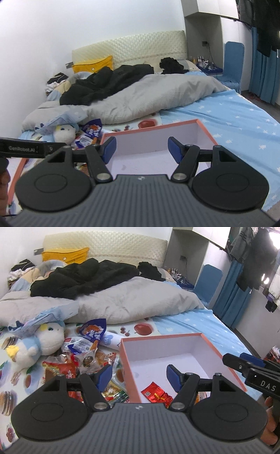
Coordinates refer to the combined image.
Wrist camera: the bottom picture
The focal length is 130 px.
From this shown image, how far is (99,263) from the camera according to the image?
0.772m

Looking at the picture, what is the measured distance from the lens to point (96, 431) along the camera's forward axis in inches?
1.65

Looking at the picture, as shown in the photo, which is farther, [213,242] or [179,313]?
[213,242]

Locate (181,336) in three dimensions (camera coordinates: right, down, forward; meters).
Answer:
(0.155, -0.002, 0.475)

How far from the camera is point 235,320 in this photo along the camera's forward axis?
6.251 ft

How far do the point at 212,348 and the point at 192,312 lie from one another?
0.499 metres

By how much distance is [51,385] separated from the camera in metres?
0.073

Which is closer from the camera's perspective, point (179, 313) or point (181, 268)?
point (179, 313)

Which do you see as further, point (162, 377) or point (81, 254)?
point (81, 254)

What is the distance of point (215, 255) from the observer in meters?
1.473

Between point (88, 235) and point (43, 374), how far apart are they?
174.2cm

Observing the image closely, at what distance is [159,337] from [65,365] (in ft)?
1.054

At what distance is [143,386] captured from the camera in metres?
0.405

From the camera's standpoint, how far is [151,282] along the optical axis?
890mm

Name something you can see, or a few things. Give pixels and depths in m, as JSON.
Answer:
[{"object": "plush toy", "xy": [42, 342], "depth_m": 0.356}, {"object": "red foil snack", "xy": [154, 393], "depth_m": 0.379}, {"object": "bed", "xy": [192, 321], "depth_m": 0.792}, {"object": "grey duvet", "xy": [133, 304], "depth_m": 0.653}, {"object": "pink-rimmed box", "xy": [130, 380], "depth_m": 0.317}, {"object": "blue packet", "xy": [94, 332], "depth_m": 0.454}]

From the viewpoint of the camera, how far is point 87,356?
420 millimetres

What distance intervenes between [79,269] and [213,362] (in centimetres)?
88.7

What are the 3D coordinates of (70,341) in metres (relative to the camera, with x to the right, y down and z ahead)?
(-0.270, 0.018, 0.459)
